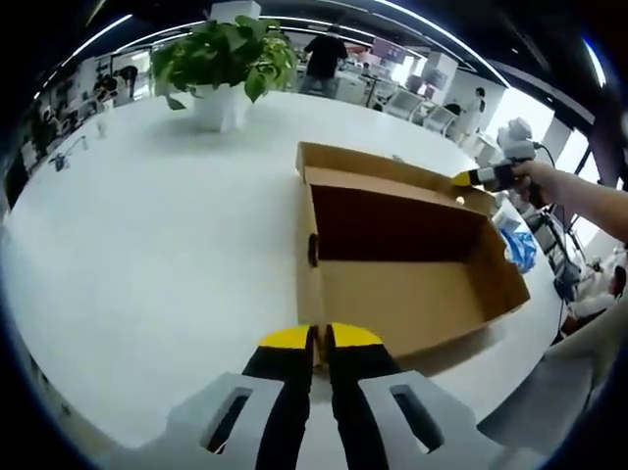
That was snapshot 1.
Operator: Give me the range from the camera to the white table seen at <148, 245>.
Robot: 0.197 m.
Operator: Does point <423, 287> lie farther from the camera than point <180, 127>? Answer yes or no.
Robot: No.
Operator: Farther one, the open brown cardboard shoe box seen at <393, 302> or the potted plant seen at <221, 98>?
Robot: The potted plant.
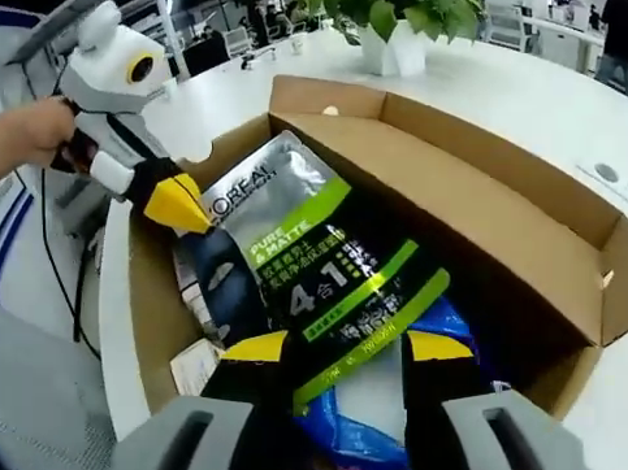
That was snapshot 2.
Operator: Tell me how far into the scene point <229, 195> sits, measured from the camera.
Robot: 0.188 m.
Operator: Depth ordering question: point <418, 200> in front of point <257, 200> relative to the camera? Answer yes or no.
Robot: Yes.
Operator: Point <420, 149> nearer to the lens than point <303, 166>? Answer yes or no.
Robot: No.
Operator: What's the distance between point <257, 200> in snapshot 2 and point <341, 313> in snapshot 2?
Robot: 0.095 m.
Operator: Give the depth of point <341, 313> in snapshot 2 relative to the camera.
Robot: 0.129 m.
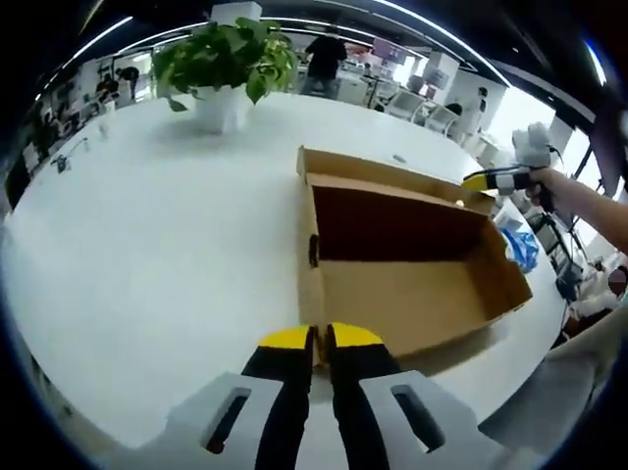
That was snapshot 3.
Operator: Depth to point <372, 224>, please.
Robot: 0.223 m.
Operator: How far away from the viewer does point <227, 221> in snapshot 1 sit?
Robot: 0.254 m.
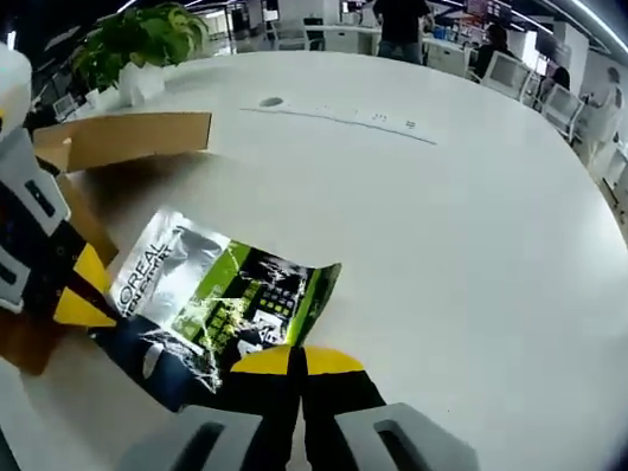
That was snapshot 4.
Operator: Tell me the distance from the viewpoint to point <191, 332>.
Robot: 0.127 m.
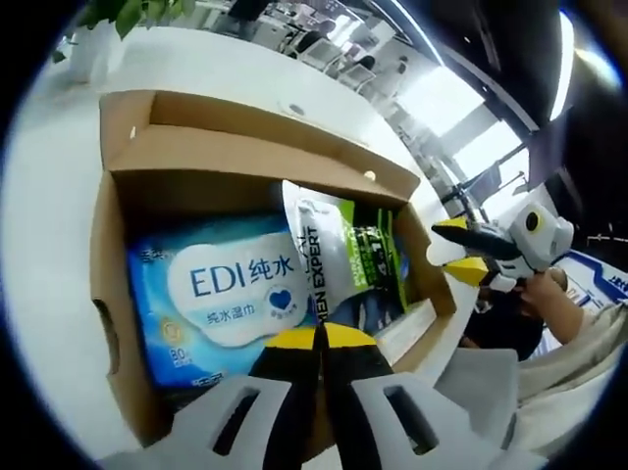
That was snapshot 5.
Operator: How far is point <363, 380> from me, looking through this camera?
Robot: 0.055 m.
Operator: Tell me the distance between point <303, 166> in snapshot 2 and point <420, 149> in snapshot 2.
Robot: 0.123 m.
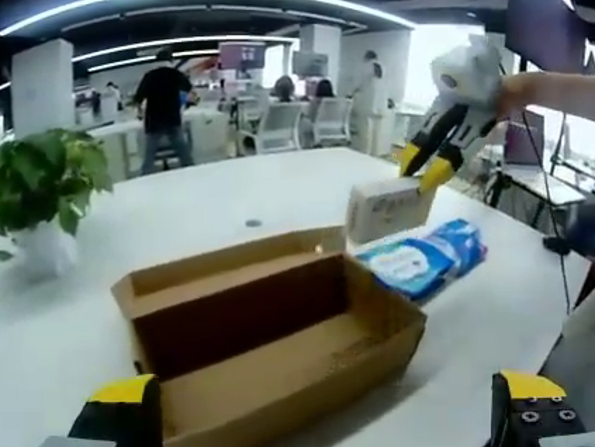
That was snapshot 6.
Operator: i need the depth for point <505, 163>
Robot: 0.812 m.
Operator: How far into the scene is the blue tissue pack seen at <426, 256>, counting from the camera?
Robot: 0.486 m.
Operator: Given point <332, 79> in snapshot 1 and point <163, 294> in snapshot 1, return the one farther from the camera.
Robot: Point <332, 79> in snapshot 1.
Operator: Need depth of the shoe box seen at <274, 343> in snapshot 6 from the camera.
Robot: 0.364 m.
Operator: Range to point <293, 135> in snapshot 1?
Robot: 0.465 m.
